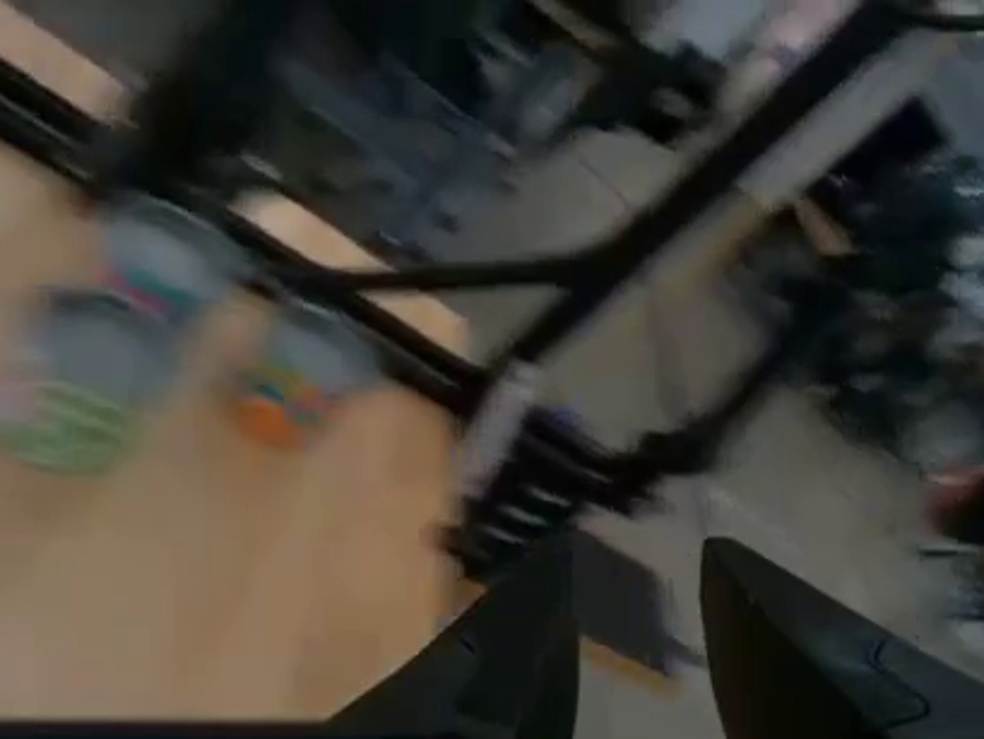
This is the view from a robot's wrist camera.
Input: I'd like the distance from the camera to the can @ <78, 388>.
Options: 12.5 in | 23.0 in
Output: 12.5 in
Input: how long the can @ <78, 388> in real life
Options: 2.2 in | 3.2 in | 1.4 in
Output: 3.2 in
